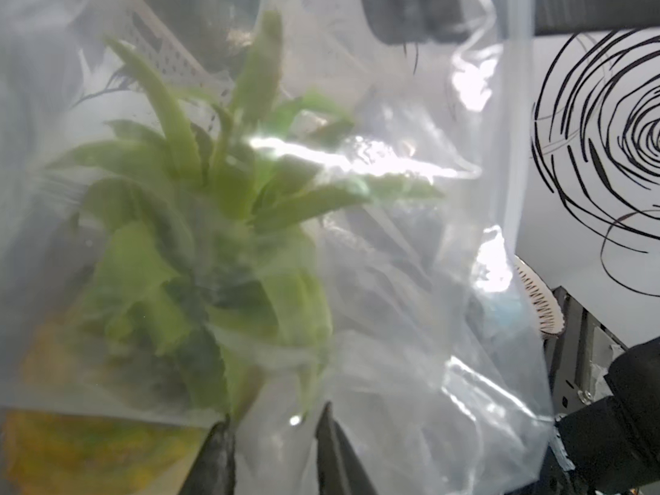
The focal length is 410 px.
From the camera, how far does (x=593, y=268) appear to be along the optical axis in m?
0.671

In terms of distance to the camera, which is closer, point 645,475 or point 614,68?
point 645,475

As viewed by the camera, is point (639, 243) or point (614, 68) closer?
point (614, 68)

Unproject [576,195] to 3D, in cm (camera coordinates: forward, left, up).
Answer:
(64.7, -35.3, 7.5)

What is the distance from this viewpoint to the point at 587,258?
0.669m

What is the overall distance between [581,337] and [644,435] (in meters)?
0.271

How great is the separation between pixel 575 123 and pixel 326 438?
659mm

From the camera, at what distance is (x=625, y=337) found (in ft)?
2.243

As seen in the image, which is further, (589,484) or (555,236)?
(555,236)

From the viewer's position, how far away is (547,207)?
669mm

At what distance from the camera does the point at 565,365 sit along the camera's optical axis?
0.552 m

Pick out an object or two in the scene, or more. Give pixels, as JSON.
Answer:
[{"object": "pineapple", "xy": [199, 230]}]

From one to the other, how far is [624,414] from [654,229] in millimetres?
341

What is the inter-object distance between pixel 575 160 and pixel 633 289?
0.625 ft

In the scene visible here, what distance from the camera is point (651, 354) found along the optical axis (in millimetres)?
374

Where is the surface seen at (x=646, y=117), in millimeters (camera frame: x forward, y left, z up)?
(578, -404, 162)

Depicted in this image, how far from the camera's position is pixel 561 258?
0.687 metres

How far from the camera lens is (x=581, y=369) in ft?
1.854
